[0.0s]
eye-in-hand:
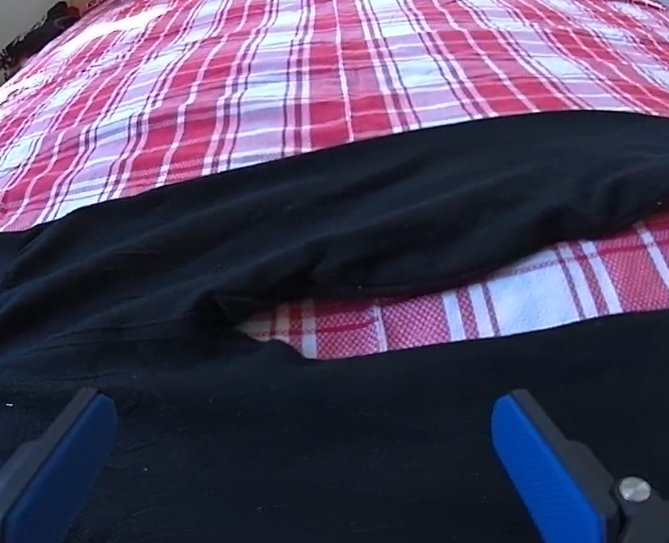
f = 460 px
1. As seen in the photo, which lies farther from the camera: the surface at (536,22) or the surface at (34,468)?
The surface at (536,22)
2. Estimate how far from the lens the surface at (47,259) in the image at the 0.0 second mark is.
28.8 cm
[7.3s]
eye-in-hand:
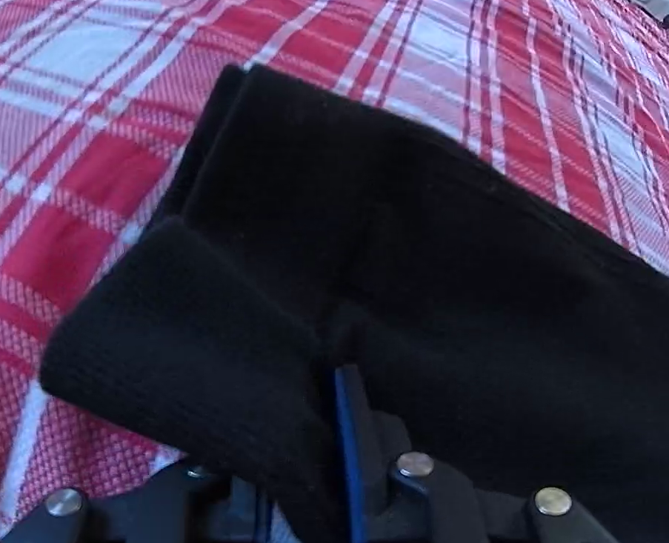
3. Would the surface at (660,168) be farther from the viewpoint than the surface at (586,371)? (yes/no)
Yes
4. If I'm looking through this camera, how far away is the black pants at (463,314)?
14.0 cm
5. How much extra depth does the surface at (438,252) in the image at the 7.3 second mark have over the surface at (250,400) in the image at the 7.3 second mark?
5.2 cm
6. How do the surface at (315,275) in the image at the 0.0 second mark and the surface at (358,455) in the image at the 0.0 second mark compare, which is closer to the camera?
The surface at (358,455) in the image at the 0.0 second mark
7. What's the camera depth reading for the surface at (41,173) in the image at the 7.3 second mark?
13.8 cm
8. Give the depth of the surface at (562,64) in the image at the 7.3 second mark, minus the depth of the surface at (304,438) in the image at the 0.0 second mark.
16.2 cm
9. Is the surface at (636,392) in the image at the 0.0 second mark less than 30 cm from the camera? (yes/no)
Yes
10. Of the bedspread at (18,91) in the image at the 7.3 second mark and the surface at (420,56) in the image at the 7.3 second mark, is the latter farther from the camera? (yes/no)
Yes
